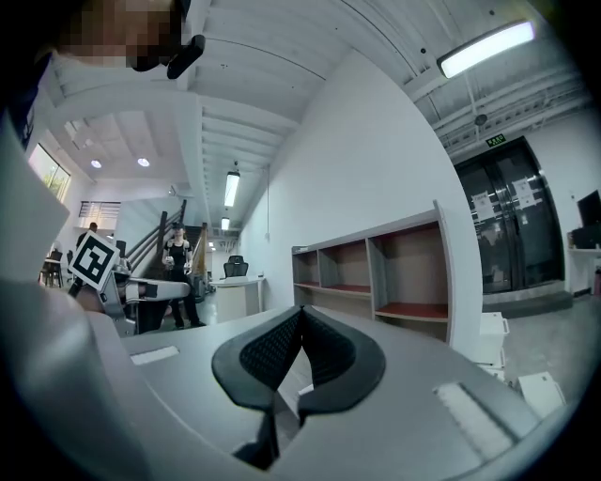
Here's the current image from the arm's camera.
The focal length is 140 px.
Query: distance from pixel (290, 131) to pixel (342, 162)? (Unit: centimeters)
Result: 125
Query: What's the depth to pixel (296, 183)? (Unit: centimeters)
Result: 130
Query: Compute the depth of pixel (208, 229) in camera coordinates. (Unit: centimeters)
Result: 395
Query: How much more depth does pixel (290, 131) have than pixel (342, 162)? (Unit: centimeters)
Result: 77
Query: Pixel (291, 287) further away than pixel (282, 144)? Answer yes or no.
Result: no
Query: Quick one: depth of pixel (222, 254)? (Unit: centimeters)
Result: 420
